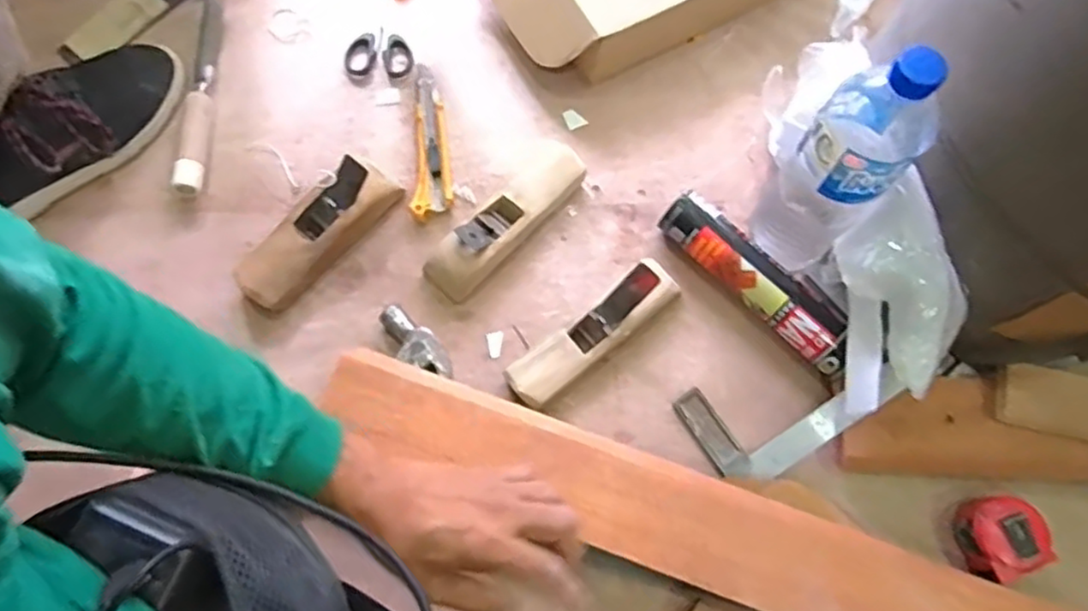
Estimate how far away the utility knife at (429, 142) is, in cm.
69.3
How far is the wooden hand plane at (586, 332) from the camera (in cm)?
61.4
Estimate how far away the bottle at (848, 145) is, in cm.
54.1
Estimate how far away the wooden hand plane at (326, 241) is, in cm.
64.5
